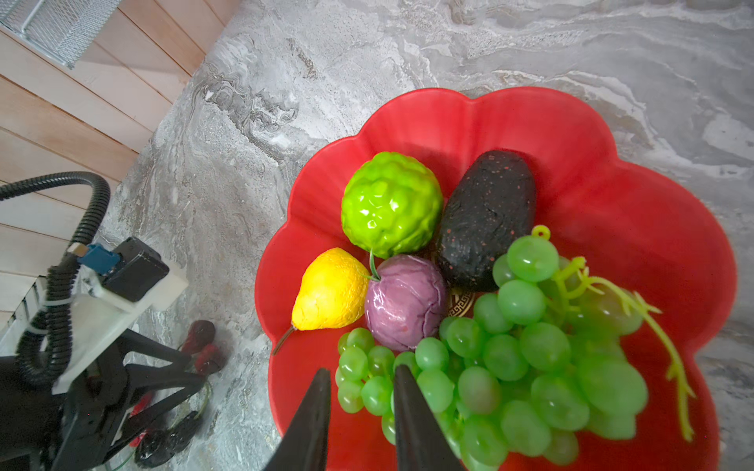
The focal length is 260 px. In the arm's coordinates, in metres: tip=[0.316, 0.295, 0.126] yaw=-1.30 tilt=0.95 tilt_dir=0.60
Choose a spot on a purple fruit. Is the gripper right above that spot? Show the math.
Purple fruit: pixel (403, 301)
Spot straight below the gripper: (421, 366)
Gap right in the picture ≈ 0.005 m, after correcting for the viewing angle (in raw pixels, the point is left of the landing spot)
Gap up in the picture ≈ 0.034 m
Picture right, in the arm's axes = (cos(yaw), sin(yaw)) = (cos(-1.30), sin(-1.30)) = (0.267, -0.964)
Picture up, in the arm's axes = (-sin(yaw), cos(yaw)) = (0.964, 0.267)
Move = gap right * picture right + gap up * picture up = 0.005 * (0.267, -0.964) + 0.034 * (0.964, 0.267) = (0.034, 0.004) m
Goal = tip + move = (0.316, 0.295) + (0.034, 0.004) = (0.350, 0.299) m
Length of the move = sqrt(0.034^2 + 0.004^2) = 0.034 m
Lined up (within 0.02 m)? 0.034 >= 0.02, so no
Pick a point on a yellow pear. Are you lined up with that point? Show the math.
Yellow pear: pixel (330, 291)
Spot straight below the gripper: (421, 366)
Gap right in the picture ≈ -0.045 m
Gap up in the picture ≈ 0.045 m
Picture right, in the arm's axes = (cos(yaw), sin(yaw)) = (cos(-1.30), sin(-1.30)) = (0.267, -0.964)
Picture up, in the arm's axes = (-sin(yaw), cos(yaw)) = (0.964, 0.267)
Move = gap right * picture right + gap up * picture up = -0.045 * (0.267, -0.964) + 0.045 * (0.964, 0.267) = (0.031, 0.055) m
Goal = tip + move = (0.316, 0.295) + (0.031, 0.055) = (0.347, 0.350) m
Length of the move = sqrt(0.031^2 + 0.055^2) = 0.063 m
Lined up (within 0.02 m)? 0.063 >= 0.02, so no
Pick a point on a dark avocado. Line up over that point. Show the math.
Dark avocado: pixel (488, 219)
Spot straight below the gripper: (421, 366)
Gap right in the picture ≈ 0.057 m
Gap up in the picture ≈ 0.071 m
Picture right, in the arm's axes = (cos(yaw), sin(yaw)) = (cos(-1.30), sin(-1.30)) = (0.267, -0.964)
Picture up, in the arm's axes = (-sin(yaw), cos(yaw)) = (0.964, 0.267)
Move = gap right * picture right + gap up * picture up = 0.057 * (0.267, -0.964) + 0.071 * (0.964, 0.267) = (0.084, -0.036) m
Goal = tip + move = (0.316, 0.295) + (0.084, -0.036) = (0.400, 0.259) m
Length of the move = sqrt(0.084^2 + (-0.036)^2) = 0.091 m
Already lined up (within 0.02 m)? 0.091 >= 0.02, so no
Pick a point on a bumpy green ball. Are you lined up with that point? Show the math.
Bumpy green ball: pixel (392, 209)
Spot straight below the gripper: (421, 366)
Gap right in the picture ≈ 0.006 m, after correcting for the viewing angle (in raw pixels, the point is left of the landing spot)
Gap up in the picture ≈ 0.082 m
Picture right, in the arm's axes = (cos(yaw), sin(yaw)) = (cos(-1.30), sin(-1.30)) = (0.267, -0.964)
Picture up, in the arm's axes = (-sin(yaw), cos(yaw)) = (0.964, 0.267)
Move = gap right * picture right + gap up * picture up = 0.006 * (0.267, -0.964) + 0.082 * (0.964, 0.267) = (0.081, 0.016) m
Goal = tip + move = (0.316, 0.295) + (0.081, 0.016) = (0.397, 0.311) m
Length of the move = sqrt(0.081^2 + 0.016^2) = 0.083 m
Lined up (within 0.02 m)? 0.083 >= 0.02, so no
